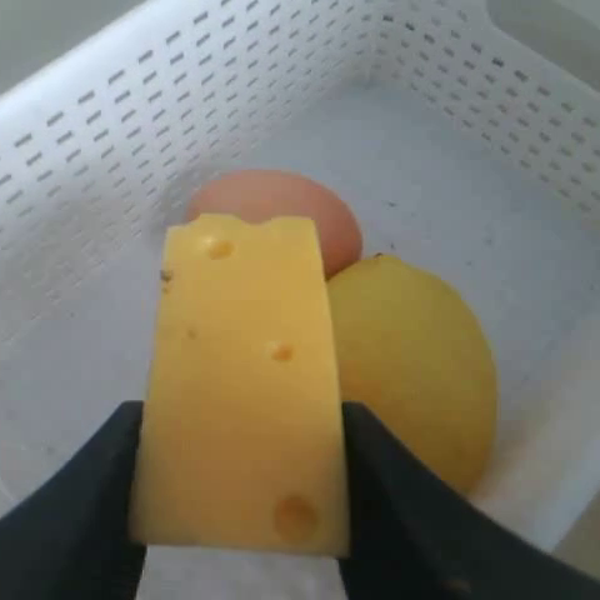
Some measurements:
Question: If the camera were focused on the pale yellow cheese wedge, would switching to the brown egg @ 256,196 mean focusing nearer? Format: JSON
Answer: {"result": "no"}

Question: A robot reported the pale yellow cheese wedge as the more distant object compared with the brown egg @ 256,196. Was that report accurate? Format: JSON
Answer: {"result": "no"}

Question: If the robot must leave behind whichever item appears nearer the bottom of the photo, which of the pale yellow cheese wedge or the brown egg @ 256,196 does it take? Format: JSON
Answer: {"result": "the brown egg"}

